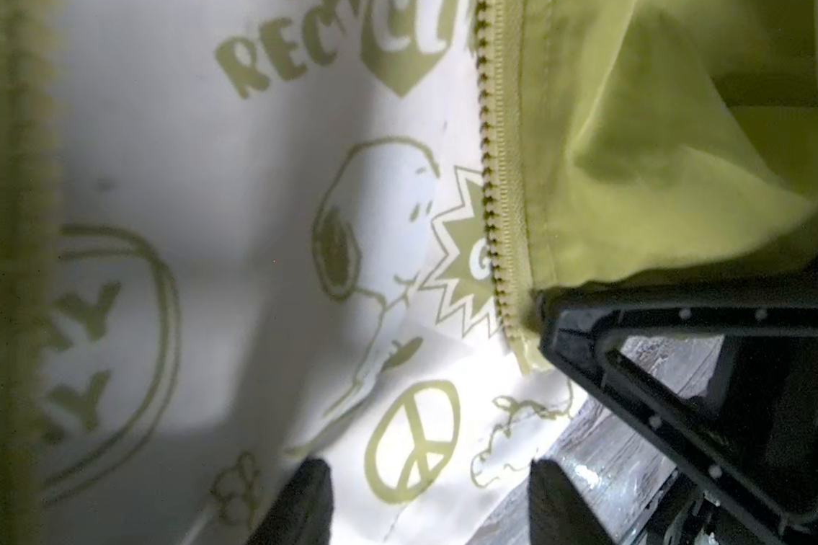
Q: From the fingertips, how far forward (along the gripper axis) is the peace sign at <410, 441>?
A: 1.9 centimeters
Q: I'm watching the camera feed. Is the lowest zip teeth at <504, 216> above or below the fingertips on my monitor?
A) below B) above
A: B) above
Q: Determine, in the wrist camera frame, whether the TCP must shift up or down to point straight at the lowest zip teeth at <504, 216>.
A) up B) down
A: A) up
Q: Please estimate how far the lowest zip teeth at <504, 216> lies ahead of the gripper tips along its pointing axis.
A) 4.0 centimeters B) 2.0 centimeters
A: A) 4.0 centimeters
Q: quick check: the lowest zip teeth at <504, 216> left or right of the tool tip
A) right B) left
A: A) right
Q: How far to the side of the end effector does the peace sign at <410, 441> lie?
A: 0.5 centimeters left
